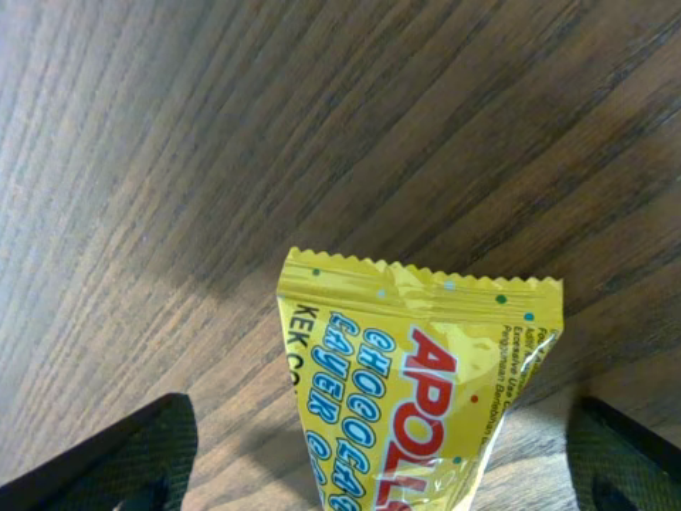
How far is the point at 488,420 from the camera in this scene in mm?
81

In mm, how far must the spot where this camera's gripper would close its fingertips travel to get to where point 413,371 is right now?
23

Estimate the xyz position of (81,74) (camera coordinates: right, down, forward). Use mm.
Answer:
(-70, -49, 131)

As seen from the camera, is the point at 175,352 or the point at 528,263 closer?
the point at 528,263

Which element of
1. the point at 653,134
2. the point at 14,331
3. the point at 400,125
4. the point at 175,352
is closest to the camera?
the point at 653,134

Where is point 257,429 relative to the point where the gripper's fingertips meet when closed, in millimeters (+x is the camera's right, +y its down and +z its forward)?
(-32, 19, 47)

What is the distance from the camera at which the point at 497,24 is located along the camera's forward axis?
78 millimetres

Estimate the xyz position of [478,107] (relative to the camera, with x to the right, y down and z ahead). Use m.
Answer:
(0.026, -0.028, 0.084)

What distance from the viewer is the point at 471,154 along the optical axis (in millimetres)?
87

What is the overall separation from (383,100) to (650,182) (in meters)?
0.051

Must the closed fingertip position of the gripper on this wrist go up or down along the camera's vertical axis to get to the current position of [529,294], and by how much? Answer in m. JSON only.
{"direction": "up", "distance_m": 0.027}

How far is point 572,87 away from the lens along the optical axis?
75 millimetres

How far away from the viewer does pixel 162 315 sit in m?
0.146

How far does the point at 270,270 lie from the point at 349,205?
30 millimetres

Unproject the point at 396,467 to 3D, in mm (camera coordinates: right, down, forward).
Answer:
(11, 41, 89)

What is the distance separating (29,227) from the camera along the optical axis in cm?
16.7

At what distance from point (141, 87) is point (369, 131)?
6.5 cm

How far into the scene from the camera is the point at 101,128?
134mm

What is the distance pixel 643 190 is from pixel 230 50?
9.0 cm

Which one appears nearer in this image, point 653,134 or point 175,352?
point 653,134

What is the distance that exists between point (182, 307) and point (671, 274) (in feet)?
0.407

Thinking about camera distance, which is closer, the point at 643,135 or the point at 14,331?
the point at 643,135

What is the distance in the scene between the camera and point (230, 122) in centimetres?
11.2

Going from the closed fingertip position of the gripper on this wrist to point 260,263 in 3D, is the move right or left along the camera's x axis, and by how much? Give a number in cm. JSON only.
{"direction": "left", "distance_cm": 2.7}

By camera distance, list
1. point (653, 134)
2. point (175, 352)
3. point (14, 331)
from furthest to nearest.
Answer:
point (14, 331), point (175, 352), point (653, 134)

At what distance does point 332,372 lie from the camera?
82mm

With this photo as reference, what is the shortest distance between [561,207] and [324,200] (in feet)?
0.166
